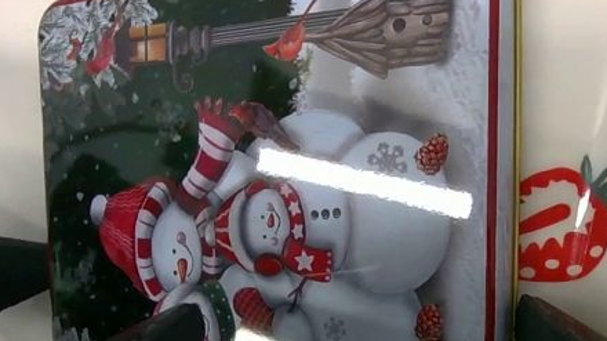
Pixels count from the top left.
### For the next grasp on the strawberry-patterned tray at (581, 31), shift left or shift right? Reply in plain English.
With respect to the fingers, the strawberry-patterned tray at (581, 31) is located on the right.

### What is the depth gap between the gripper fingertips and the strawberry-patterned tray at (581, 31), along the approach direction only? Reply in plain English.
Along the gripper's pointing direction, the strawberry-patterned tray at (581, 31) lies ahead of the fingertips by 4.4 centimeters.

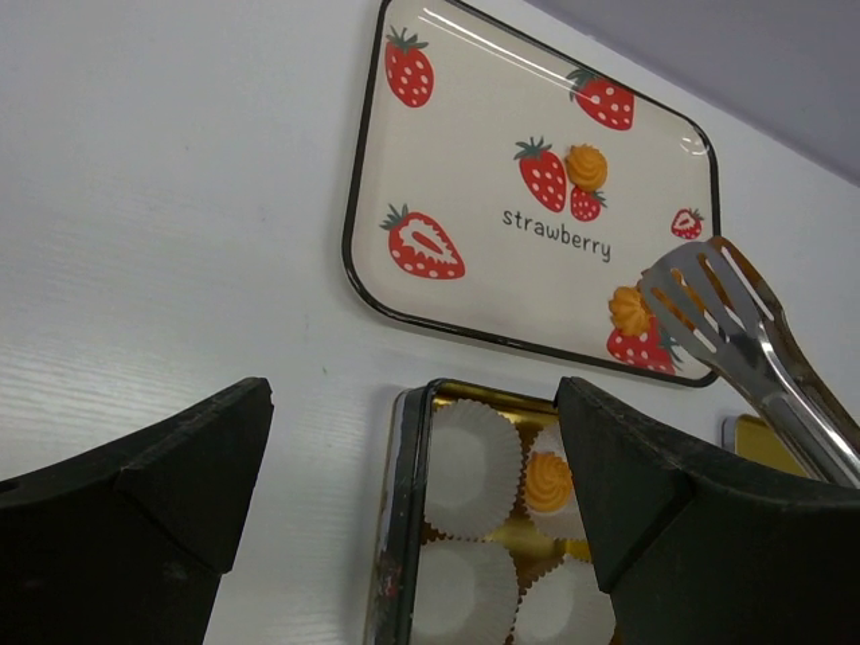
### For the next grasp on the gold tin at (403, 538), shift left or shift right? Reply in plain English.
With respect to the fingers, the gold tin at (403, 538) is located on the left.

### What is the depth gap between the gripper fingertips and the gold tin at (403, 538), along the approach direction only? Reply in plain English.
Along the gripper's pointing direction, the gold tin at (403, 538) lies ahead of the fingertips by 0.8 centimeters.

